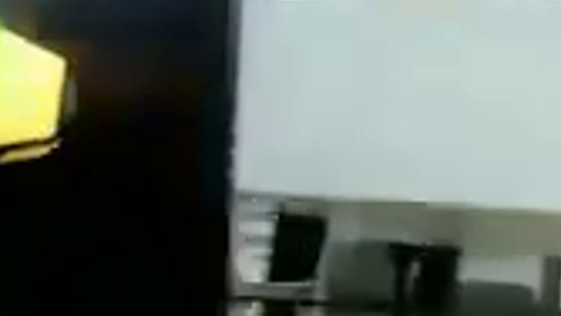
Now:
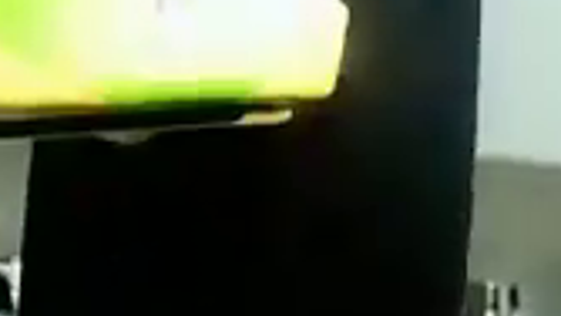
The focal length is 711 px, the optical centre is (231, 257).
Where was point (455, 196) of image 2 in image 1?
[214, 220]
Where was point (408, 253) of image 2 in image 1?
[170, 270]
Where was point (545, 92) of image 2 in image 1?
[298, 120]
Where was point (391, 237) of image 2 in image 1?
[156, 256]
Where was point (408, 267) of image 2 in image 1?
[170, 282]
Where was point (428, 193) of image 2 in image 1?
[184, 218]
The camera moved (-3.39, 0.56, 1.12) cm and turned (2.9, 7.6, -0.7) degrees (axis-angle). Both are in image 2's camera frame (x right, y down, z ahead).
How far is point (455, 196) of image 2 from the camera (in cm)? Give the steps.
In image 1: (214, 220)
Lens distortion: too large to triangulate
Estimated depth ≈ 6.5 cm
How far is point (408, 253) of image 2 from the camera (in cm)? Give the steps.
In image 1: (170, 270)
Lens distortion: small
Without the rotation = (170, 270) rotated by (-2.9, -7.6, 0.7) degrees = (73, 305)
Disparity in x = 73 - 408 = -335 px
Pixels from centre = 73 - 231 = -158 px
Depth = (focal length × move right - pixels from centre × move ahead) / disparity = (711 × (-3.39) - (-158) × 1.12) / (-335) = (-2410.29 - (-176.96)) / (-335) = -2233.33 / (-335) = 6.7 cm
